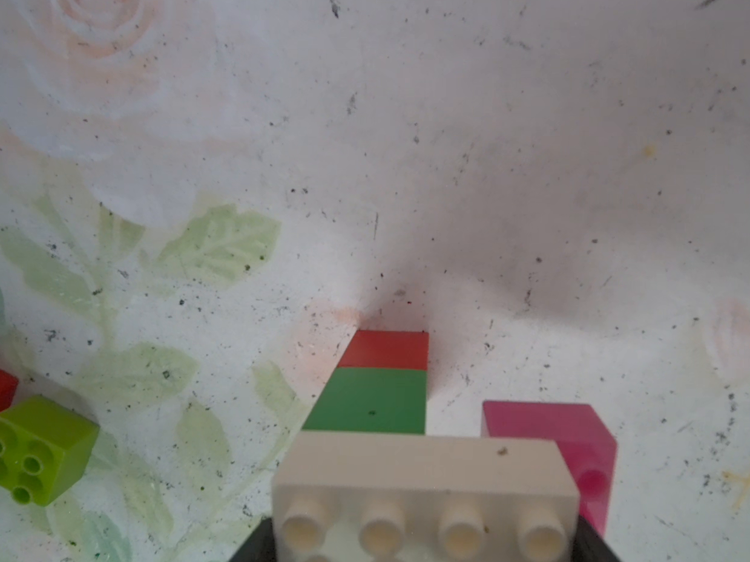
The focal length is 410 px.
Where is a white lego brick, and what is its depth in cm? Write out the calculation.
Location: (428, 526)
Endpoints: (274, 522), (573, 535)
Size in pixels = √((573 − 274)² + (535 − 522)²) = 299 px
Real size ≈ 5.9 cm
Distance = focal length × real size ÷ size in pixels = 410 × 5.9 ÷ 299 = 8.1 cm
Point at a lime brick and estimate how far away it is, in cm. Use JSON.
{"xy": [40, 441], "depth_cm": 17.2}
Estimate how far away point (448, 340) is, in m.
0.171
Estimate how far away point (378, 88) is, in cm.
14.8
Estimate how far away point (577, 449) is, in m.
0.109
